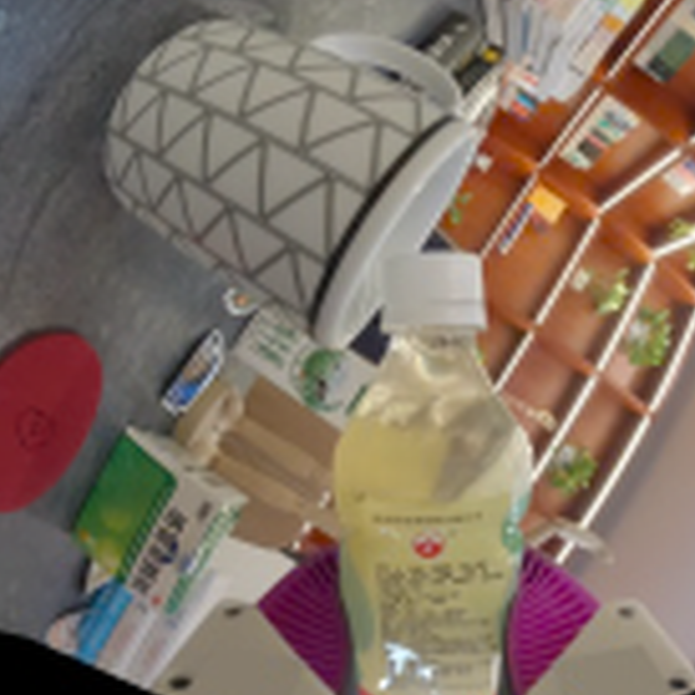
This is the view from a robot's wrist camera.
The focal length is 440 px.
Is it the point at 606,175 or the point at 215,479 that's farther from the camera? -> point at 606,175
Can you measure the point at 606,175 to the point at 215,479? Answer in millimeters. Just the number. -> 2626
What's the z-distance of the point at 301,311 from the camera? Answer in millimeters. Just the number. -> 105
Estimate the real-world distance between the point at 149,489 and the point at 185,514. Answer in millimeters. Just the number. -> 25
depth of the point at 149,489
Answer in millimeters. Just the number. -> 217
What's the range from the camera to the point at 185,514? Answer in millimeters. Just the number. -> 214
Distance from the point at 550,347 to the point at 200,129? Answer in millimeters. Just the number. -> 2324
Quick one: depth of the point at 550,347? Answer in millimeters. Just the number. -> 2145
